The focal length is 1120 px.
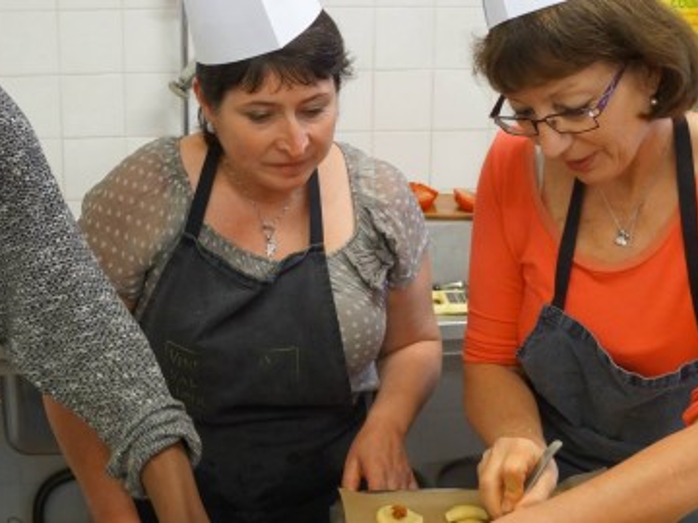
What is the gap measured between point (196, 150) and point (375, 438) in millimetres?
482

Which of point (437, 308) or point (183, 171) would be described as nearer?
point (183, 171)

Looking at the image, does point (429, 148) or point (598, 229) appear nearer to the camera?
point (598, 229)

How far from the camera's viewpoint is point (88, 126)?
8.25 ft

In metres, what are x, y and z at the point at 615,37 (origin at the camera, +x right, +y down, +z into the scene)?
(0.29, -0.25, 1.27)

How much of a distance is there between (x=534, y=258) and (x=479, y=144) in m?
1.29

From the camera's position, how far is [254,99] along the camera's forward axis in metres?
1.46

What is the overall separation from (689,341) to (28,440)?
1573 mm

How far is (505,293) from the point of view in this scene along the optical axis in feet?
4.96

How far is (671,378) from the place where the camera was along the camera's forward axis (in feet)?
4.59

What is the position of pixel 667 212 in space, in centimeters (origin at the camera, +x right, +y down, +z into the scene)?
(38, -6, 139)

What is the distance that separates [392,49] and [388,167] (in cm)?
102

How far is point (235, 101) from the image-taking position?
1478 millimetres

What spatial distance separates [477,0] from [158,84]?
0.77m

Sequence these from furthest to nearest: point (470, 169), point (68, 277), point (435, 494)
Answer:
1. point (470, 169)
2. point (435, 494)
3. point (68, 277)

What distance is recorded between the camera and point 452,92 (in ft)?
8.79

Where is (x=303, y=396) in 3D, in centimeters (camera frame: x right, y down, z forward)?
(-6, 19, 159)

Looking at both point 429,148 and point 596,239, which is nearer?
point 596,239

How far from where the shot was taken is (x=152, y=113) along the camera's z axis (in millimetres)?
2538

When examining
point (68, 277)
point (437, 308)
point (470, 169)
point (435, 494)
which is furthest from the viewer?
point (470, 169)

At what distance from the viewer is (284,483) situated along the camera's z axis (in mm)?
1601

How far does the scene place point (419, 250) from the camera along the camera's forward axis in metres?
1.64

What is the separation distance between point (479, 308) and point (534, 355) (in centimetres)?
10
